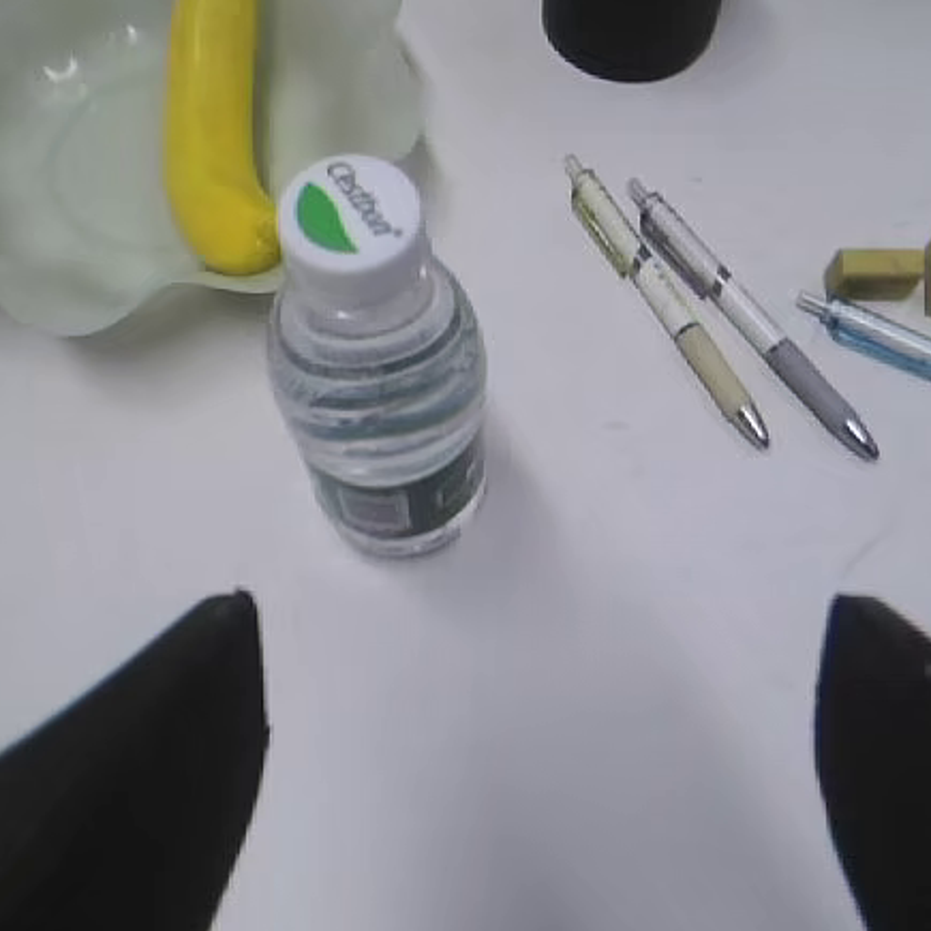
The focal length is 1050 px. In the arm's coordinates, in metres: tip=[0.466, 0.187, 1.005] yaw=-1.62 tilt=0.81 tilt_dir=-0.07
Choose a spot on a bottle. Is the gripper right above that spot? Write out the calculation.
Bottle: at (373, 345)
Spot straight below the gripper: (503, 816)
Offset right in the image ≈ -0.034 m
Offset up in the image ≈ 0.093 m
Image right, in the arm's axes = (cos(yaw), sin(yaw)) = (cos(-1.62), sin(-1.62)) = (-0.049, -0.999)
Image up, in the arm's axes = (-sin(yaw), cos(yaw)) = (0.999, -0.049)
Move = offset right × image right + offset up × image up = -0.034 × (-0.049, -0.999) + 0.093 × (0.999, -0.049) = (0.095, 0.029) m
Target = tip + move = (0.466, 0.187) + (0.095, 0.029) = (0.561, 0.216) m
Distance to move = √(0.095² + 0.029²) = 0.099 m
Lined up (within 0.02 m)? 0.099 ≥ 0.02, so no
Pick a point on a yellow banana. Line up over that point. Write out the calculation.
Yellow banana: at (221, 206)
Spot straight below the gripper: (503, 816)
Offset right in the image ≈ -0.104 m
Offset up in the image ≈ 0.197 m
Image right, in the arm's axes = (cos(yaw), sin(yaw)) = (cos(-1.62), sin(-1.62)) = (-0.049, -0.999)
Image up, in the arm's axes = (-sin(yaw), cos(yaw)) = (0.999, -0.049)
Move = offset right × image right + offset up × image up = -0.104 × (-0.049, -0.999) + 0.197 × (0.999, -0.049) = (0.202, 0.094) m
Target = tip + move = (0.466, 0.187) + (0.202, 0.094) = (0.668, 0.281) m
Distance to move = √(0.202² + 0.094²) = 0.223 m
Lined up to begin with (within 0.02 m)? 0.223 ≥ 0.02, so no
